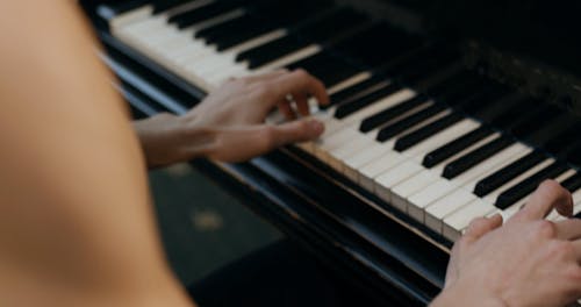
Q1. How far does the white piano key at column 458, row 181 lie from the point of view of this shot? Reply in plain English.
A1. 1.38 m or so.

